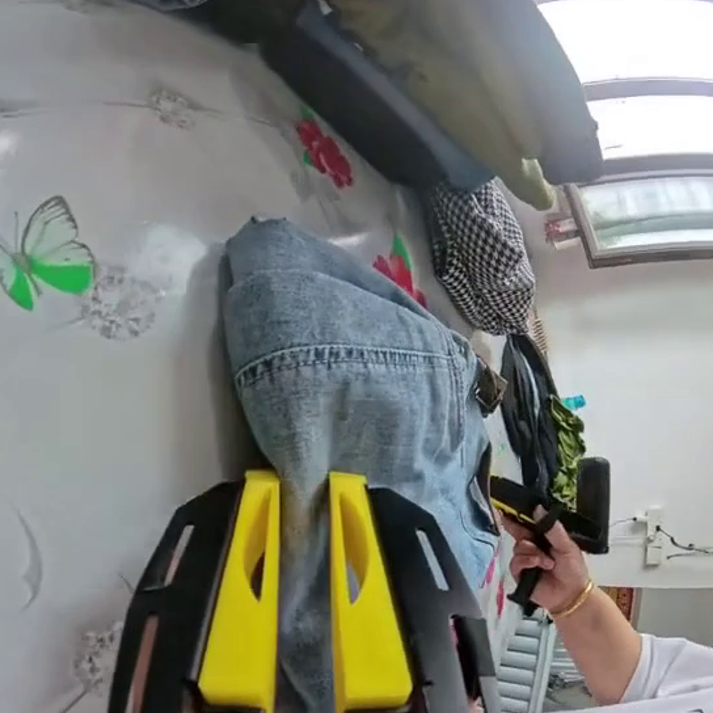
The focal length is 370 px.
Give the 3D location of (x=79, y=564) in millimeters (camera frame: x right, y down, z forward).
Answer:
(-75, 51, 69)

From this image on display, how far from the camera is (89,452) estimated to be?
81 mm

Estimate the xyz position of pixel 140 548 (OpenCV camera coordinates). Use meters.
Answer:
(-0.064, 0.053, 0.085)

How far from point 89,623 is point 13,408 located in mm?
63

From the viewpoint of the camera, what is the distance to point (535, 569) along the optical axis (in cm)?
31.6

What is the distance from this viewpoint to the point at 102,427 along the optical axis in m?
0.086

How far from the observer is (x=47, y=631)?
0.179 ft

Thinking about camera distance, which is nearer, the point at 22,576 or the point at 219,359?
the point at 22,576

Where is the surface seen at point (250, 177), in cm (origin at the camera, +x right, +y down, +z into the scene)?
(-4.3, -8.1, 15.4)

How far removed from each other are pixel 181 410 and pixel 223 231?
72 millimetres

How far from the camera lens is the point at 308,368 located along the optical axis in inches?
4.83

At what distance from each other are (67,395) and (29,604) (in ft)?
0.189

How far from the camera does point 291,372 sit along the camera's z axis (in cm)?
11.9

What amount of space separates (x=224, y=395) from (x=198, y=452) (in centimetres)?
2.3

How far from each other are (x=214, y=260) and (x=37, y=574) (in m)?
0.118

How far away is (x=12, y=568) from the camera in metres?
0.054

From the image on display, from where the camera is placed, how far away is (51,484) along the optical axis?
70mm

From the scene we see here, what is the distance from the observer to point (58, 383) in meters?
0.078
